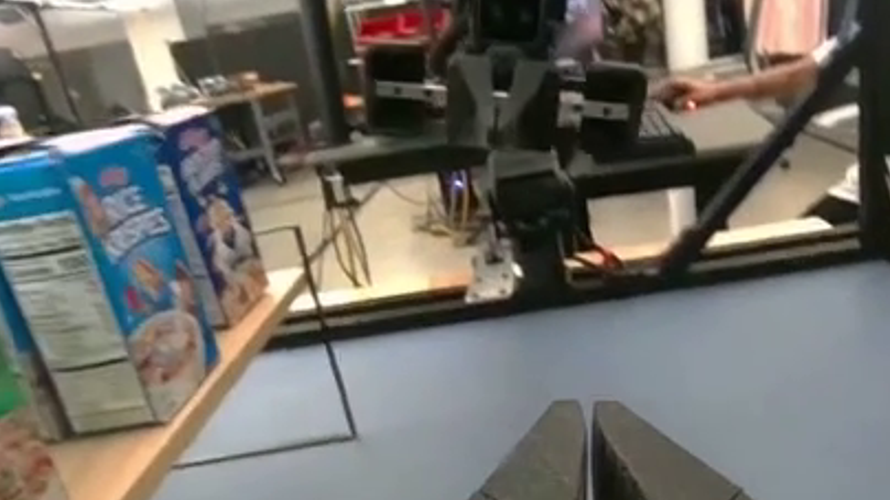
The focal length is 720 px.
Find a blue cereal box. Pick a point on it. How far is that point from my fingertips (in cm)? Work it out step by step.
Where the fingertips would meet: at (587, 431), depth ≈ 11.0 cm
Blue cereal box: at (67, 197), depth ≈ 27.6 cm
Ahead = object depth − fingertip depth = 27.6 − 11.0 = 16.6 cm
Right of the fingertips ≈ -18.7 cm
Down from the fingertips ≈ -6.2 cm
Total distance = √(ahead² + right² + down²) = √(16.6² + (-18.7)² + (-6.2)²) = 25.8 cm
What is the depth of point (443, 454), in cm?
53.1
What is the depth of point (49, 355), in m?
0.296
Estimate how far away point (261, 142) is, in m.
5.094
